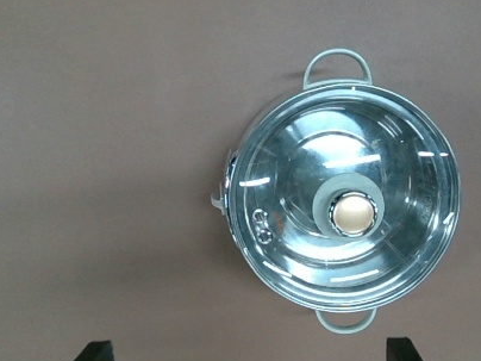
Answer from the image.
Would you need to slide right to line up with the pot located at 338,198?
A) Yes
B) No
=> A
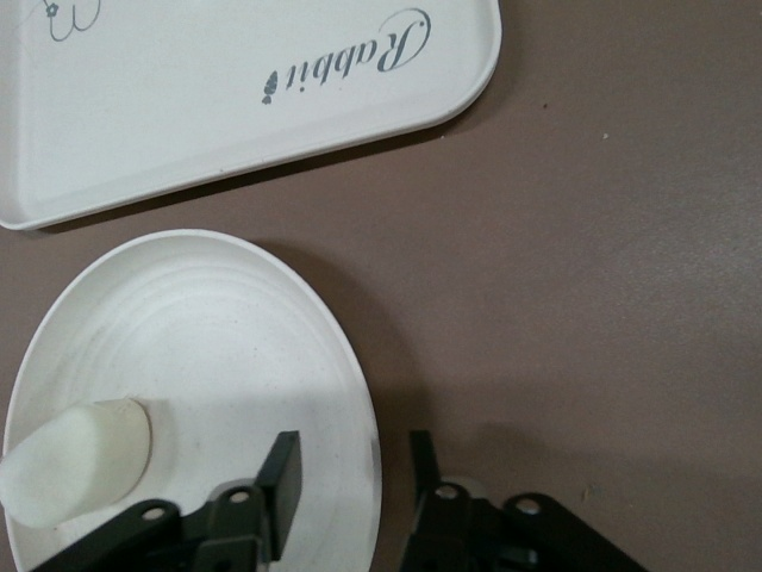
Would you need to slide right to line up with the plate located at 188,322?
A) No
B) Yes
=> A
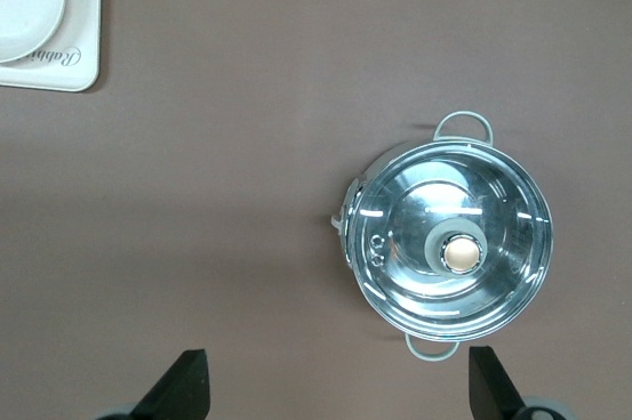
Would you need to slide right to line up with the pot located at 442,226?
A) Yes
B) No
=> A
